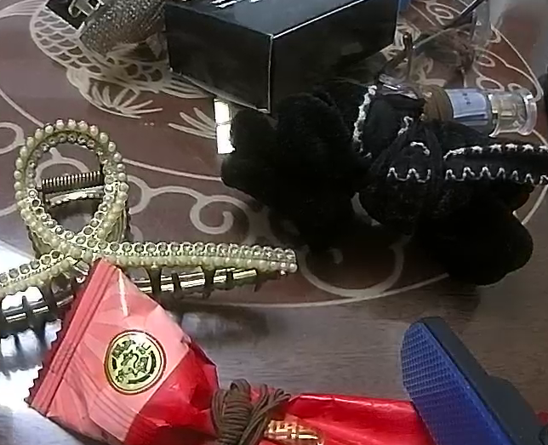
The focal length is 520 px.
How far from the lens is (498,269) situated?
0.160 meters

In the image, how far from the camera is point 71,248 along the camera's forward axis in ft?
0.401

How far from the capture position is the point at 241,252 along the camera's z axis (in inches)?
5.31

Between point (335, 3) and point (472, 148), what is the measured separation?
0.299ft

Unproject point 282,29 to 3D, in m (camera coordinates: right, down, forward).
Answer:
(0.005, -0.068, 0.177)

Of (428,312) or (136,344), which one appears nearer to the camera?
(136,344)

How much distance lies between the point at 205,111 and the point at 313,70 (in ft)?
0.153

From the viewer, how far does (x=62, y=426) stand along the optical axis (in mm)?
119

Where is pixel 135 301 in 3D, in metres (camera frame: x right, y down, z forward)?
(-0.031, 0.018, 0.115)

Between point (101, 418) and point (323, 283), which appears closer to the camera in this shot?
point (101, 418)

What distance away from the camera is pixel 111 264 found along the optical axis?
0.120m

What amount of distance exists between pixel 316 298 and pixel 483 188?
2.40 inches

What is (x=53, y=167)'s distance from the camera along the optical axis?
17.2 centimetres

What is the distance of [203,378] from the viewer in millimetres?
112

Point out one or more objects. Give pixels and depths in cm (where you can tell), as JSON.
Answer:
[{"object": "black stitched bow", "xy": [395, 169], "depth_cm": 15.0}, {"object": "small glass bottle", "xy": [488, 105]}, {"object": "red foil packet", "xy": [242, 416], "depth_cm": 10.7}, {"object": "black box", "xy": [284, 25], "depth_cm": 17.9}]

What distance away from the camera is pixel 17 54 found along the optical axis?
0.210 meters

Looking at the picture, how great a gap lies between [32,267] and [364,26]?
0.171 metres

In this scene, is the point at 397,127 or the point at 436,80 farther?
the point at 436,80
